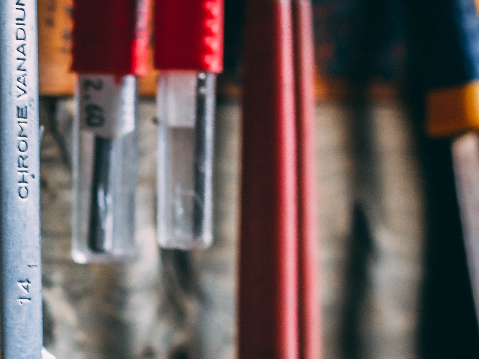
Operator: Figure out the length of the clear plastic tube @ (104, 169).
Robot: about 4.9 cm
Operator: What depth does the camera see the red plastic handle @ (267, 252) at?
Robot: about 35.7 cm
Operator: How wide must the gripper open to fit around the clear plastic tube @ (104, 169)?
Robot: about 1.6 cm
